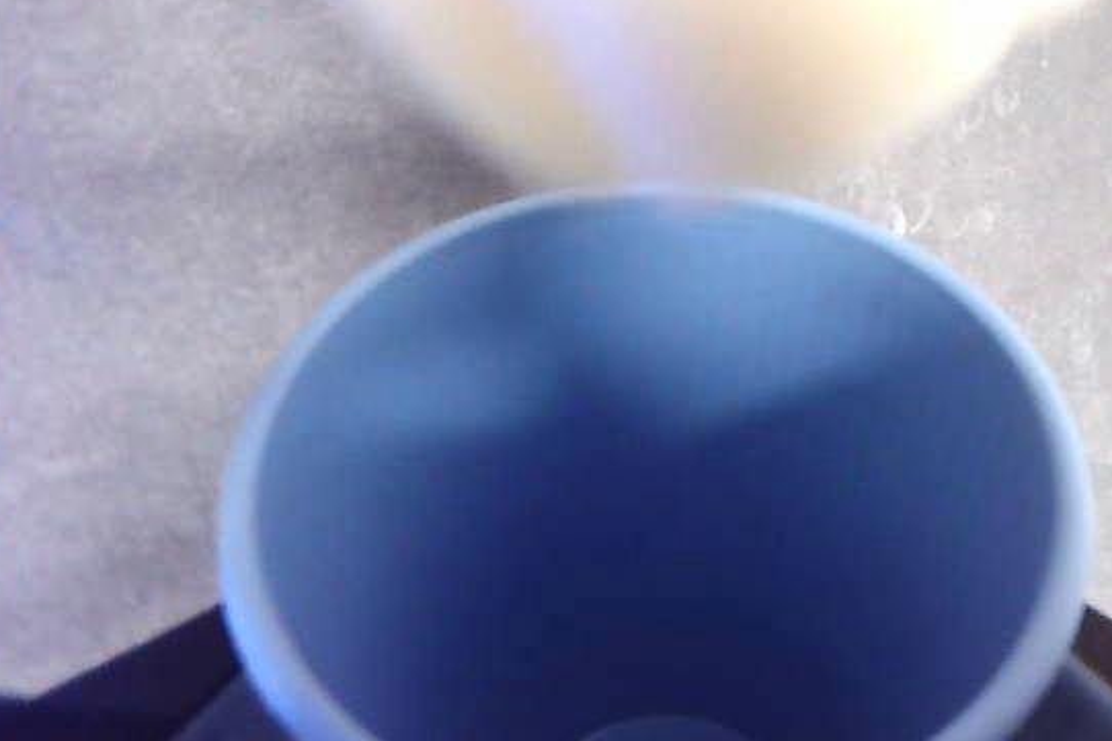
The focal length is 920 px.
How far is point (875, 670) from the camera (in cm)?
11.5
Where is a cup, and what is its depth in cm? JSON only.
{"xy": [628, 479], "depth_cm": 12.9}
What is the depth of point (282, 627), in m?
0.07
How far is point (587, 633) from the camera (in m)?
0.14
